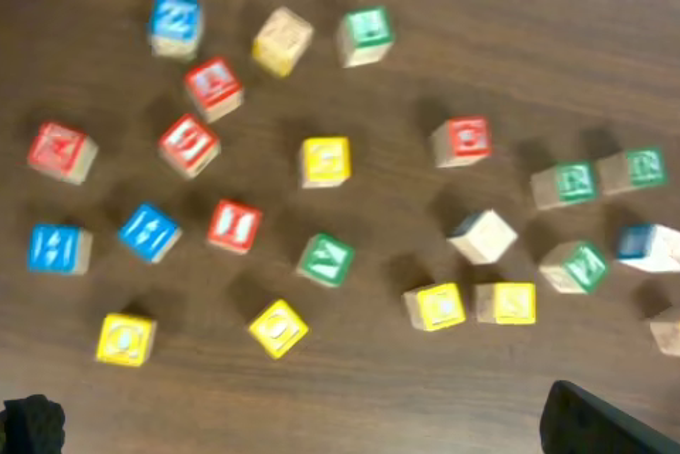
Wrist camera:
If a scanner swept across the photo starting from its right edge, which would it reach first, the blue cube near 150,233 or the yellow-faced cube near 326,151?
the yellow-faced cube

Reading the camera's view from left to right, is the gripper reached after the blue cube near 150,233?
yes

